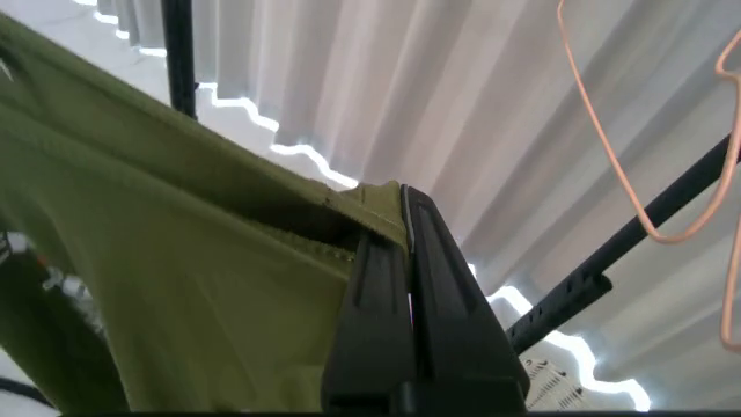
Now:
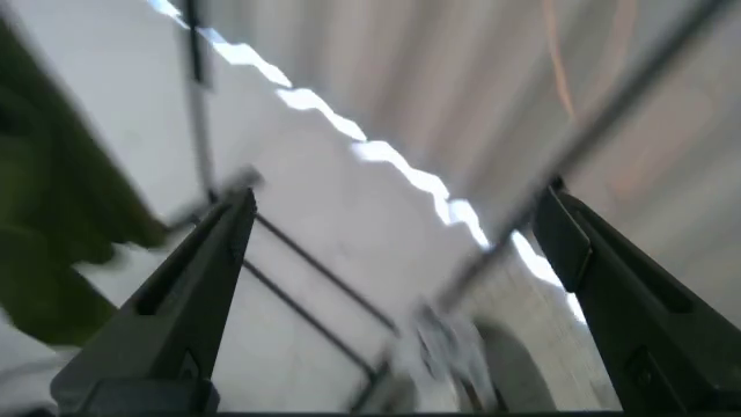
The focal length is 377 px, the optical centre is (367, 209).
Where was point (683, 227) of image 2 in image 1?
[702, 301]
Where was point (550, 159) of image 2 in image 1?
[556, 225]
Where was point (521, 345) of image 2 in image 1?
out of view
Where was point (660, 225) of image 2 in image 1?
[676, 297]
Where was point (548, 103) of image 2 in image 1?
[553, 169]
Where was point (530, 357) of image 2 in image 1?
out of view
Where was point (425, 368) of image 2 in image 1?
out of view
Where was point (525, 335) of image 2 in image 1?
out of view
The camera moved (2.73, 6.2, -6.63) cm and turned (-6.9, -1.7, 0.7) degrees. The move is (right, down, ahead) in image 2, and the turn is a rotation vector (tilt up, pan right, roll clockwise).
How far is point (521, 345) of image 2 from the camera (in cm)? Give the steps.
In image 1: out of view, so can't triangulate
Estimated depth ≈ 83.6 cm
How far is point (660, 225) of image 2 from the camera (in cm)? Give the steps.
In image 1: (676, 297)
Lens distortion: small
Without the rotation = (676, 297) rotated by (6.9, 1.7, -0.7) degrees = (689, 248)
Disparity in x = 689 − 660 = 29 px
Pixels from centre = 689 − 367 = 322 px
Depth = (focal length × move right − pixels from centre × move ahead) / disparity = (377 × 2.73 − 322 × (-6.63)) / 29 = (1029.21 − (-2134.86)) / 29 = 3164.07 / 29 = 109.1 cm
